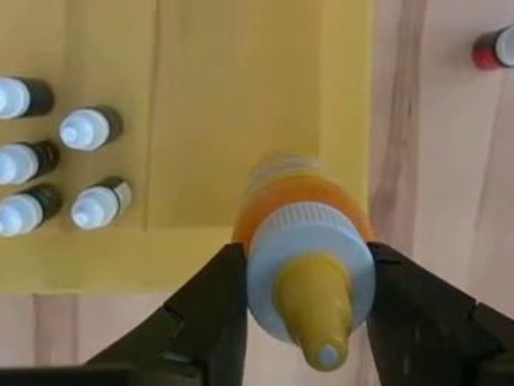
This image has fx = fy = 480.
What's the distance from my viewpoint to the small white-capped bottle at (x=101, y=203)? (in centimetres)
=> 20.8 cm.
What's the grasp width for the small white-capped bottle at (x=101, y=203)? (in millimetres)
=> Something like 18 mm.
